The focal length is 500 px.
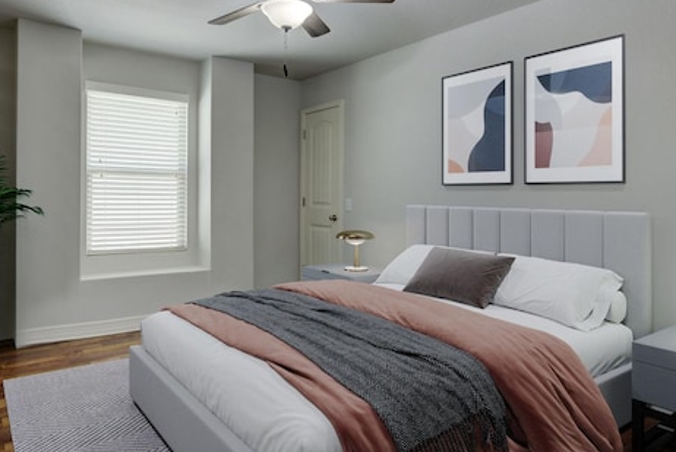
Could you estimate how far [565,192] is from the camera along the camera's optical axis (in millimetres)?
3330

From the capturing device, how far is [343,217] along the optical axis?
518 centimetres

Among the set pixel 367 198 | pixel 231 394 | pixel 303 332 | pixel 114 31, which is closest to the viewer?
pixel 231 394

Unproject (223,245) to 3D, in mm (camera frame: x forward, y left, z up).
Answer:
(5004, 1143, -185)

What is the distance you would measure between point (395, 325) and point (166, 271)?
121 inches

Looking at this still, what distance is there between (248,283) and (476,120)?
9.11 feet

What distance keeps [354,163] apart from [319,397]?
11.6ft

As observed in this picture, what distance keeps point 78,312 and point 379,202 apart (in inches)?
110

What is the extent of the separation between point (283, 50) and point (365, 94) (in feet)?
2.90

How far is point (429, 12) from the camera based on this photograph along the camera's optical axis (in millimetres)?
3587

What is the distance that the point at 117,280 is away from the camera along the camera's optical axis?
4472 millimetres

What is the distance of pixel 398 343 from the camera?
6.93 ft

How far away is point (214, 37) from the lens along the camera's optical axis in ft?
13.8

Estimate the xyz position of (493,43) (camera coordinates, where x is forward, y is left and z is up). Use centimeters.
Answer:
(370, -116, 136)

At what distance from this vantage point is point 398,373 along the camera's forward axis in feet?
6.00

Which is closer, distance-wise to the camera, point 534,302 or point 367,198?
point 534,302

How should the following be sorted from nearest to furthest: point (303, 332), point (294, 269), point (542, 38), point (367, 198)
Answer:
point (303, 332) → point (542, 38) → point (367, 198) → point (294, 269)

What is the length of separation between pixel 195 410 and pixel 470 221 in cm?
247

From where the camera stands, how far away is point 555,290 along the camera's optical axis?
2.83 metres

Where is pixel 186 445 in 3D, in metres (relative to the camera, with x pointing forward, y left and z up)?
(2.16, 0.64, -0.92)

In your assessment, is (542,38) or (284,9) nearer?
(284,9)

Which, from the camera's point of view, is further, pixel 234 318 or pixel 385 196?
pixel 385 196

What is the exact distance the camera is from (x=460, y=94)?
393 cm
